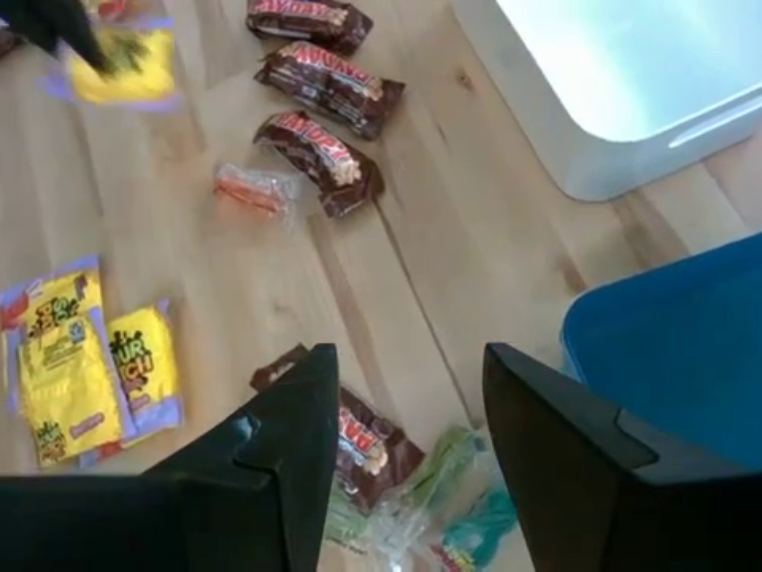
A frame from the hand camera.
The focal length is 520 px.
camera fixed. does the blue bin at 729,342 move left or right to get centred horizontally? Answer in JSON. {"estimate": "left"}
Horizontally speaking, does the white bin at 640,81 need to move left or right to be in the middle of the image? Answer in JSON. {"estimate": "left"}
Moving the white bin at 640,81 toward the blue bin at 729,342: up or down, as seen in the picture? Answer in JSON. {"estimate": "down"}
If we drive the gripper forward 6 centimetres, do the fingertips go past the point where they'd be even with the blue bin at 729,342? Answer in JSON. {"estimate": false}
